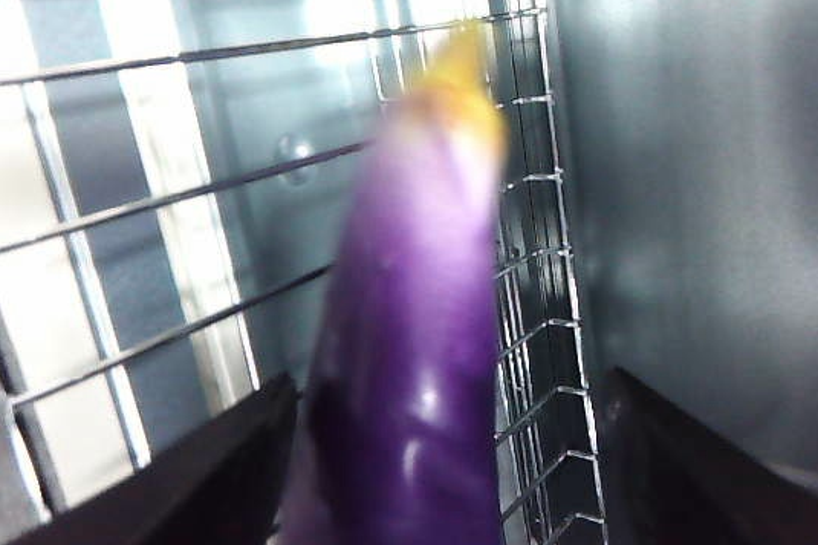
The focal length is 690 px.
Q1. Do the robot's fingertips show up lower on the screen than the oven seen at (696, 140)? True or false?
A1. True.

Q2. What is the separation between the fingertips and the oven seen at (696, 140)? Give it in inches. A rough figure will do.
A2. 7 inches.

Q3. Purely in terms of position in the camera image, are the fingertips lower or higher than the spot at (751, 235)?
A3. Lower.

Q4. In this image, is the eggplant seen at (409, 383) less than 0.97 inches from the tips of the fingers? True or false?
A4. True.

